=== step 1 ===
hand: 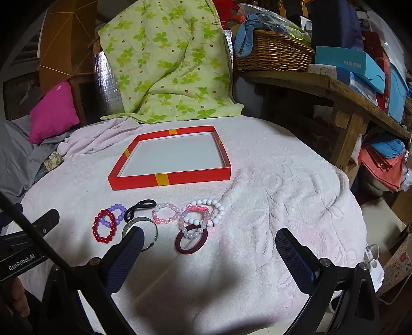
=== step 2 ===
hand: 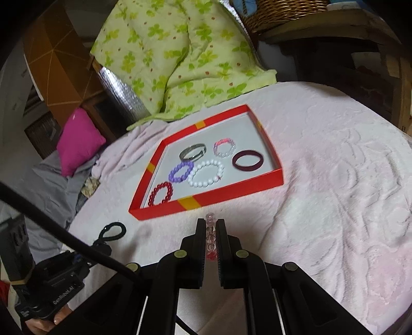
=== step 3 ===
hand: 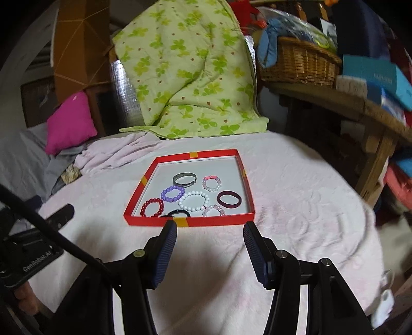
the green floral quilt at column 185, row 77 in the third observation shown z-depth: 0.779 m.
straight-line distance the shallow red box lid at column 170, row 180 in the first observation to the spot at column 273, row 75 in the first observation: 0.624 m.
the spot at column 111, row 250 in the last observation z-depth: 0.256 m.
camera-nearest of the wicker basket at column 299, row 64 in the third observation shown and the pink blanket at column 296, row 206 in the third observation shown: The pink blanket.
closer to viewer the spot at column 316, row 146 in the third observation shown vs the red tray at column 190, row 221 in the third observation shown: The red tray at column 190, row 221 in the third observation shown.
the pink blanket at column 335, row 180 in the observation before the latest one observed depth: 0.162 m.
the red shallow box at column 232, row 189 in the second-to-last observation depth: 0.206 m.
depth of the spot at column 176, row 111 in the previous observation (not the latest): 0.716 m.
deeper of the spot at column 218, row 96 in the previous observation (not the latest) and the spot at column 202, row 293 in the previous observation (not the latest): The spot at column 218, row 96 in the previous observation (not the latest).
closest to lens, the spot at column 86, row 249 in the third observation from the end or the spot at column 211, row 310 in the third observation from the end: The spot at column 211, row 310 in the third observation from the end.
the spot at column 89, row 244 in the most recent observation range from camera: 0.267 m.
